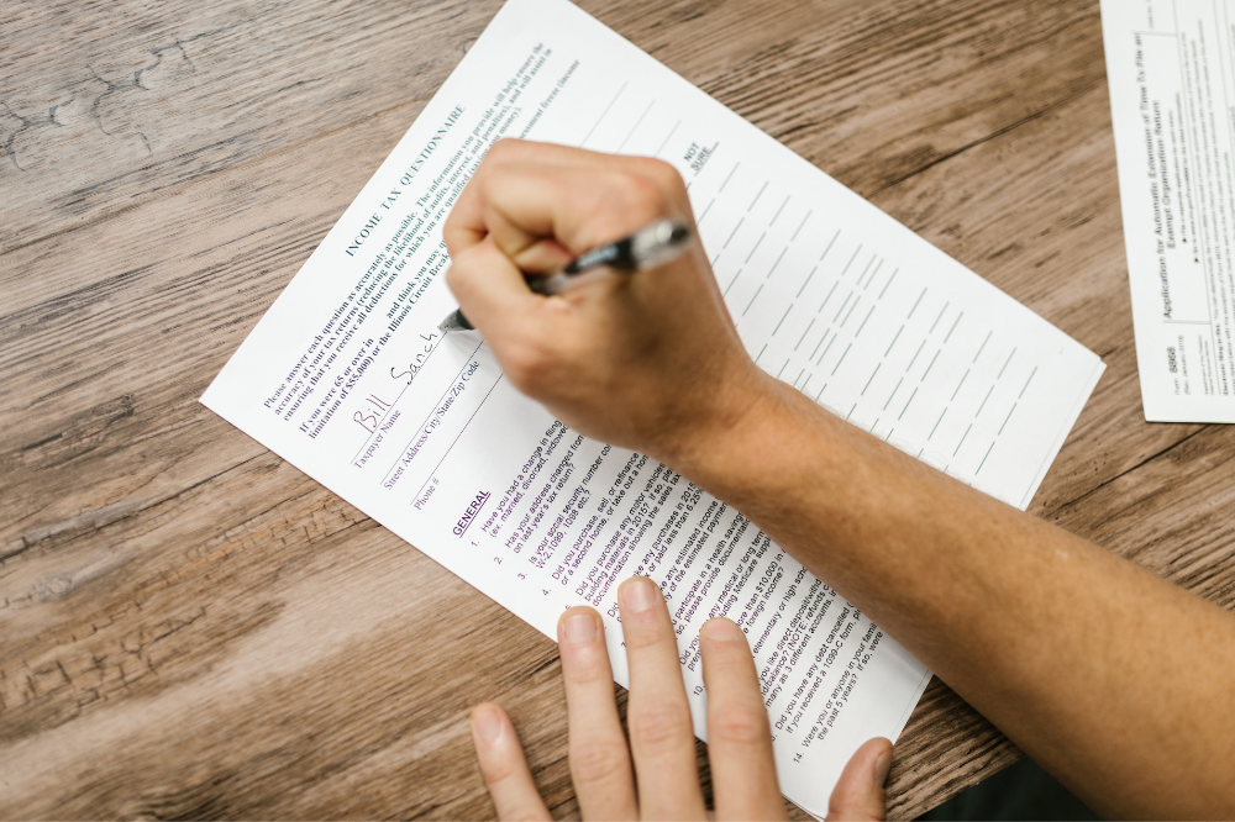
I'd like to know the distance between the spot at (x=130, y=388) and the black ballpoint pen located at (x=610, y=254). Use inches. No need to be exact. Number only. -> 13
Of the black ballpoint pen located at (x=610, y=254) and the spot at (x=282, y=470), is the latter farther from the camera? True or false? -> True
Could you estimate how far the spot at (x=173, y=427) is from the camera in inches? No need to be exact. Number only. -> 19
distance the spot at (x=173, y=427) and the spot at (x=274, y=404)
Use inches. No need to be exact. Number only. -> 2
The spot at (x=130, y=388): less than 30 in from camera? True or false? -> True
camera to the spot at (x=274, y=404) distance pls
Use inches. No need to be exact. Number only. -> 19
